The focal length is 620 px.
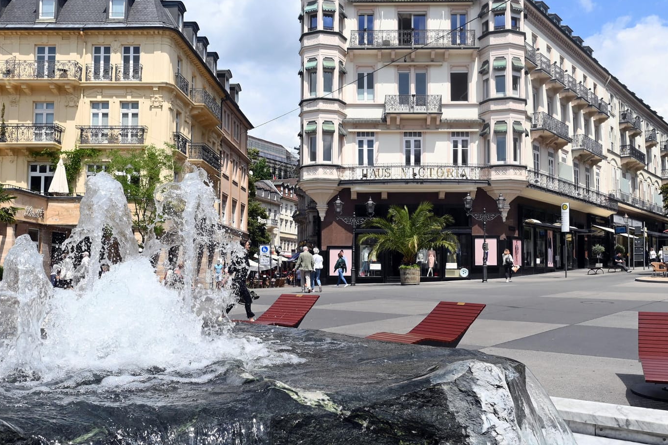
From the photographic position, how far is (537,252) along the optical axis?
124 ft

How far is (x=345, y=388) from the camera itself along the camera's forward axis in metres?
3.78

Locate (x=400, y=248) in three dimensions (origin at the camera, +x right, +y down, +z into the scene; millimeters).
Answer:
(3139, 1236, 29283)

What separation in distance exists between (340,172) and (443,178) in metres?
5.58

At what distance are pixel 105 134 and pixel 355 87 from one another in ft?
45.9

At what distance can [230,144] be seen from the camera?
49.7m

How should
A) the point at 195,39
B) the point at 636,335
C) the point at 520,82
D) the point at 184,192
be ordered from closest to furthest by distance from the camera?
the point at 184,192, the point at 636,335, the point at 520,82, the point at 195,39

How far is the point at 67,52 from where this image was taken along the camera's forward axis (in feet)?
113

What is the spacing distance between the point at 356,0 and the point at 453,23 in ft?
18.5

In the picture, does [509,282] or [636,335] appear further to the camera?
[509,282]

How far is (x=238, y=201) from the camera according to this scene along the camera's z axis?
169ft

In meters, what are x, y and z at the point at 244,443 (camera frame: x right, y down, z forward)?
(-0.46, 1.13, 3.17)

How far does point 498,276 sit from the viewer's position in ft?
108

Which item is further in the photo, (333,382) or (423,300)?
(423,300)

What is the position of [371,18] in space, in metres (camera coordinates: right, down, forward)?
(2.16, -11.59, 35.09)

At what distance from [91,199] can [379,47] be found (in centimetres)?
2830

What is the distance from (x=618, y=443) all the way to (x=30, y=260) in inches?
202

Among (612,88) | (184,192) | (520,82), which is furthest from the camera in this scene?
(612,88)

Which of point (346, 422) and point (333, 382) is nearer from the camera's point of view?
point (346, 422)

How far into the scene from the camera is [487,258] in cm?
3238

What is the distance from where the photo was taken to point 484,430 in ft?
11.4

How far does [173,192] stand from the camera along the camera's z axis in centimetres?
1009

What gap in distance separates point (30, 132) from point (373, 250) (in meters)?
20.0
